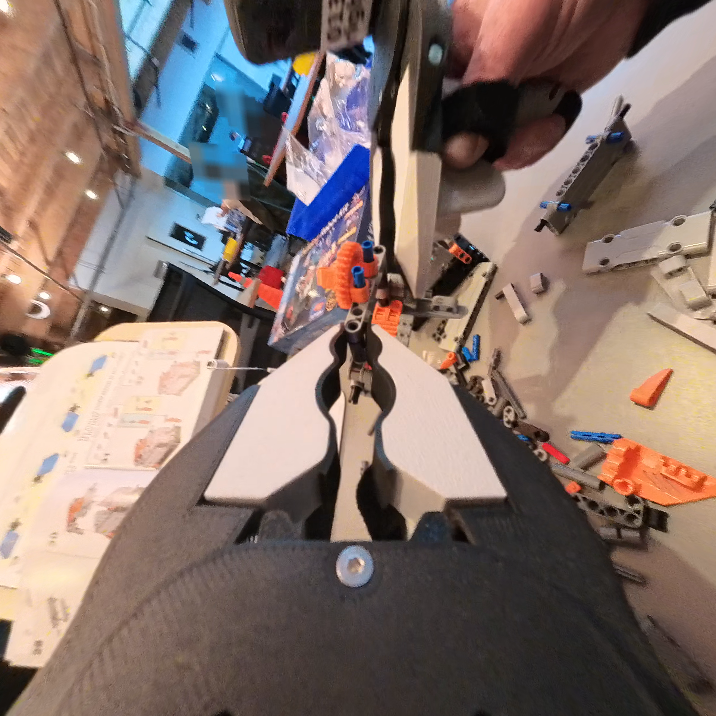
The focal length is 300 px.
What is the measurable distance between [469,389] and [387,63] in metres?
0.220

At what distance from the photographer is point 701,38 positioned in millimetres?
195

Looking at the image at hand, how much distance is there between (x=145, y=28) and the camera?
491.7cm

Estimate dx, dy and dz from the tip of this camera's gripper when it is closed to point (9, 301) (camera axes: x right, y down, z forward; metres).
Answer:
(-5.367, -0.849, 4.475)

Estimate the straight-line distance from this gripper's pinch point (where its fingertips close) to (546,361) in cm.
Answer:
14.9

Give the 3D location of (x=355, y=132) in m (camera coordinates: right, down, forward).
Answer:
(-0.003, -0.380, 0.507)

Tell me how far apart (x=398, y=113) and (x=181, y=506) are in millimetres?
185

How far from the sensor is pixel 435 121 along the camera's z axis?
134 mm

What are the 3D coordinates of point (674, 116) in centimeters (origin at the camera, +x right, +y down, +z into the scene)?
(20.5, -15.7, 19.4)

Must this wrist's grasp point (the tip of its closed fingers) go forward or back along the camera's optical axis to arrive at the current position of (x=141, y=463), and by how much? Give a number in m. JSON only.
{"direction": "forward", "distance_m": 0.179}

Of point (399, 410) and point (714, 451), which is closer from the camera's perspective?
point (399, 410)

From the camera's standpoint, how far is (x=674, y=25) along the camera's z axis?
212 mm

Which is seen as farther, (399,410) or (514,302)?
(514,302)

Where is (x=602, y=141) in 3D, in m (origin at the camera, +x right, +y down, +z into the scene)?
(0.166, -0.148, 0.205)

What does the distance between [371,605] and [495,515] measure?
0.030 meters

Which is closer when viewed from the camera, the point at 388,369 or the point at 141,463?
the point at 388,369

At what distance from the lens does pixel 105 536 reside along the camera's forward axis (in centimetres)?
28.6

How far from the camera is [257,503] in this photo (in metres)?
0.062

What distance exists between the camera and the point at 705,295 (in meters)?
0.152

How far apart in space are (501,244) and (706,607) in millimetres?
261

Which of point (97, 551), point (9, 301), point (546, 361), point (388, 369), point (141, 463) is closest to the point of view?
point (388, 369)

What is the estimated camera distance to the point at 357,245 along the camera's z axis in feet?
0.425

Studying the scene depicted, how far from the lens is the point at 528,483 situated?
0.066 meters

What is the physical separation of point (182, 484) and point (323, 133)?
0.625 meters

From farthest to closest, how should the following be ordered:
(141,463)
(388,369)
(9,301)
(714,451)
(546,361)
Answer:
(9,301), (141,463), (546,361), (714,451), (388,369)

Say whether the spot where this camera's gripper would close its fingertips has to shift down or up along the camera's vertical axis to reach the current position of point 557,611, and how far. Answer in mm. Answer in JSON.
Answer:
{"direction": "down", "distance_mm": 53}

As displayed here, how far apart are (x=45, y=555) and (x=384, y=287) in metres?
0.413
